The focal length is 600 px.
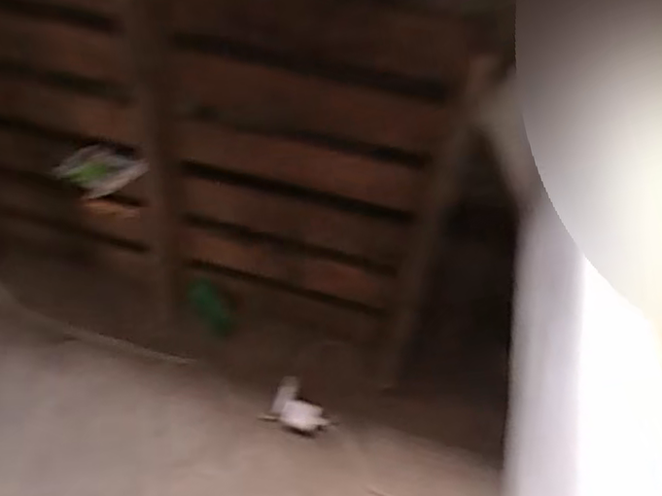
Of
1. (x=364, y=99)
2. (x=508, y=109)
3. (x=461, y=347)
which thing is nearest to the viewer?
(x=508, y=109)

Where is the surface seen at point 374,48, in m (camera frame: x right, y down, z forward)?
(0.063, -0.291, 0.866)

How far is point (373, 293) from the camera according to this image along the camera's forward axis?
116.2 centimetres

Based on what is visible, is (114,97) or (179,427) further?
(179,427)

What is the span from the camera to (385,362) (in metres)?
1.20

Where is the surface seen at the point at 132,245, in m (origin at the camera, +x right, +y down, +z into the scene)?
(-0.417, -0.006, 1.244)

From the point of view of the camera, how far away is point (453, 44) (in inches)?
32.67

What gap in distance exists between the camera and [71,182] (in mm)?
1137

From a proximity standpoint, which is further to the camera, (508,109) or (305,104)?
(305,104)

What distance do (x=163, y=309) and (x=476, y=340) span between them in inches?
25.67

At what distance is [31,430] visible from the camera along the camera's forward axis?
121.6cm

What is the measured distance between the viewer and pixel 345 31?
863 millimetres

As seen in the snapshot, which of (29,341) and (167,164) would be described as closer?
(167,164)

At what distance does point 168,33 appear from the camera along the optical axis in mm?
916

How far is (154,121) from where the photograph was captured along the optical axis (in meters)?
1.04

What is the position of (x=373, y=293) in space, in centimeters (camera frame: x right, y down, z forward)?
(8.0, 8.4, 116.2)

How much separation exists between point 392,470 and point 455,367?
227 mm

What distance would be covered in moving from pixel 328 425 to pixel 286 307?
9.48 inches

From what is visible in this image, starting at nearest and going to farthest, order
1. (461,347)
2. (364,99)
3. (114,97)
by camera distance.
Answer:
1. (364,99)
2. (114,97)
3. (461,347)

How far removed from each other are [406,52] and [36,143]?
71.4 centimetres

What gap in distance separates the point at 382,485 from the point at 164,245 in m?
0.62

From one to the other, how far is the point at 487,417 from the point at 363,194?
0.50 meters

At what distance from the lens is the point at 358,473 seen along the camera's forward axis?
116.2cm
